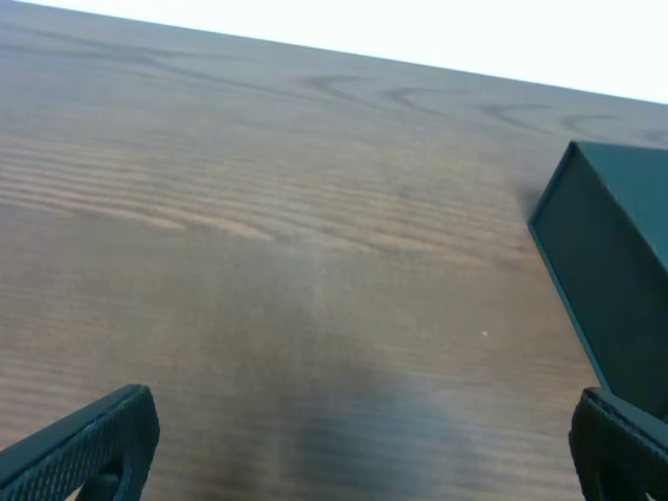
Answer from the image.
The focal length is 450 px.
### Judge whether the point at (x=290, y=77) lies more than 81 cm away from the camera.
No.

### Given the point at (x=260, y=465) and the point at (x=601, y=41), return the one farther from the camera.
The point at (x=601, y=41).

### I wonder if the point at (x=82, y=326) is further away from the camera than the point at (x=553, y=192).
No.

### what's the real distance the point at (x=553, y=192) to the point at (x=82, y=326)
~32.4 cm.

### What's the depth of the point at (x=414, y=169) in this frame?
~40.2 cm.

